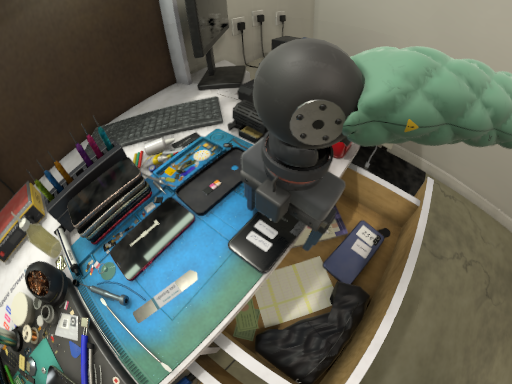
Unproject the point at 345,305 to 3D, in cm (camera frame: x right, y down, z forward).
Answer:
(15.9, 20.2, 34.1)

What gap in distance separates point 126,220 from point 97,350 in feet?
0.763

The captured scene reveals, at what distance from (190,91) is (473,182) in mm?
1948

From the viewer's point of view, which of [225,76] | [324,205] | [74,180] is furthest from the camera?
[225,76]

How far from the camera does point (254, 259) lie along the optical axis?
30.4cm

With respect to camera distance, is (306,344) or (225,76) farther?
(225,76)

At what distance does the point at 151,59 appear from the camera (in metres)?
0.604

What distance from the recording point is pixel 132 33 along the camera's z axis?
19.52 inches

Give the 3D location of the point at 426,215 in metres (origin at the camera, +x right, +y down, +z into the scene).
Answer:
(0.347, 0.048, 0.362)

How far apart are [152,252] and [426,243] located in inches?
56.15

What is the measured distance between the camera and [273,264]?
0.299m

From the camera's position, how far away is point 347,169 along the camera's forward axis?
0.484 meters

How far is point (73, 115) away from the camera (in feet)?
1.588

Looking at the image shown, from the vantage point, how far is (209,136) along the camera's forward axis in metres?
0.498

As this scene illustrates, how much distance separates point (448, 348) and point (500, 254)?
91.6cm

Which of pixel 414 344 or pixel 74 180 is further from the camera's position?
pixel 414 344

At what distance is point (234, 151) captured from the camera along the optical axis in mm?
458

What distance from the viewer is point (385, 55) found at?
12.6 cm

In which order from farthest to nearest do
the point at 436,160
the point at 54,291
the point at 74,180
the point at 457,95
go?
the point at 436,160 → the point at 74,180 → the point at 54,291 → the point at 457,95

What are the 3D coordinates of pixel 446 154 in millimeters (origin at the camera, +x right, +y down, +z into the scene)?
(1395, -275, 1207)

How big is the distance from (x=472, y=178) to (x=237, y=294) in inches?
73.82

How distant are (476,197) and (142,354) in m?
2.115

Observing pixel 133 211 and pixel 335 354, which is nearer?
pixel 335 354
